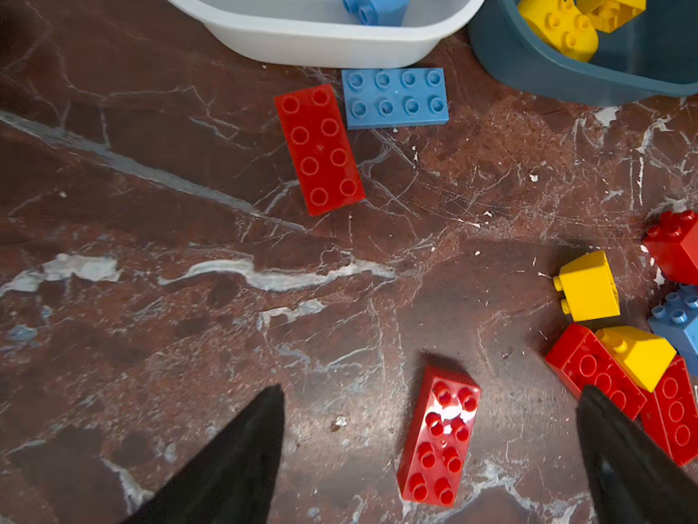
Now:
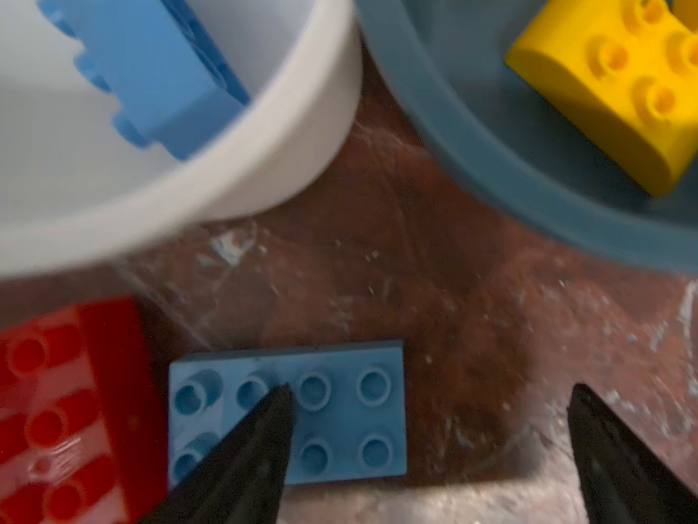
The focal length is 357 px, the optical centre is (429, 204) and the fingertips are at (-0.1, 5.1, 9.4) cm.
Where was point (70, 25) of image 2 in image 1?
out of view
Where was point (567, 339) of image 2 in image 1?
[526, 136]
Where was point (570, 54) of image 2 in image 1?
[538, 19]
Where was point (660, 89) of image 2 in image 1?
[571, 36]
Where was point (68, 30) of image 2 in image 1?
out of view
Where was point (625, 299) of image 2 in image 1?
[550, 122]
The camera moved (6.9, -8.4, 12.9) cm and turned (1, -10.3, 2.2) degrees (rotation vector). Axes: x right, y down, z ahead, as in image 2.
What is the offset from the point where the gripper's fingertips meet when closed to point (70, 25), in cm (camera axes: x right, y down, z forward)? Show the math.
In image 1: out of view, so can't triangulate
Depth ≈ 8.0 cm
Right of the camera ≈ -8.1 cm
Down from the camera ≈ -3.7 cm
Offset = (right, down, depth) - fingertips = (-8.1, -3.7, 8.0) - (-0.1, 5.1, 9.4) = (-8.0, -8.8, -1.4) cm
If I closed now, would that point be between the fingertips? no
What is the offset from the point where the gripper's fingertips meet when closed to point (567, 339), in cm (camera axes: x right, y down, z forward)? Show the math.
In image 1: (526, 136)
Lens distortion: small, but non-square pixels can throw off triangulation
Depth ≈ 11.3 cm
Right of the camera ≈ 4.4 cm
Down from the camera ≈ 4.0 cm
Offset = (right, down, depth) - fingertips = (4.4, 4.0, 11.3) - (-0.1, 5.1, 9.4) = (4.5, -1.1, 1.9) cm
If I closed now, would that point be between the fingertips? no
